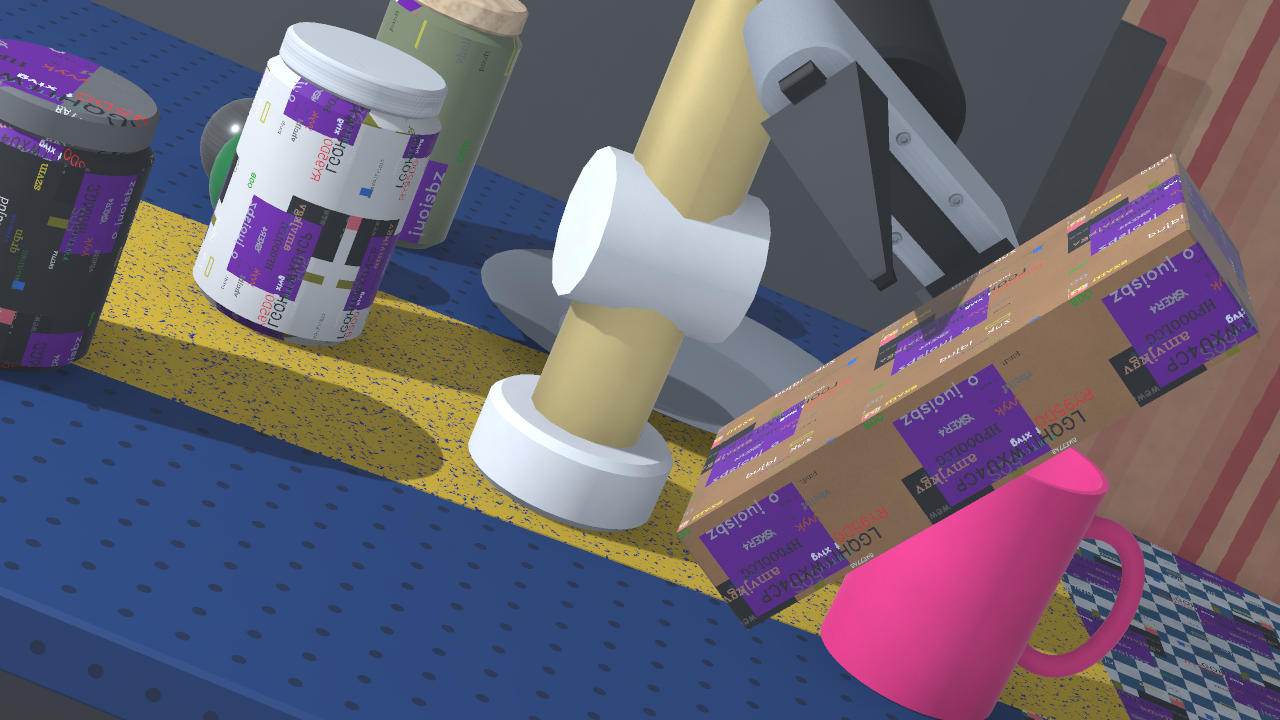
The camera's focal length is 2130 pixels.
Input: Identify the one closer to the camera: the mug at [980, 594] or the box at [970, 392].
Output: box
Input: Work out how far the jar at [320, 185] is from the camera's viewpoint. Use m. Just the number.
Output: 0.975
Input: For this image, is the camera closer to the point at [1187, 346] or not, when compared with the point at [568, 266]? Return a boolean.
Output: true
Input: Estimate depth: the point at [1105, 392]. Use m. Just the number.
Output: 0.596
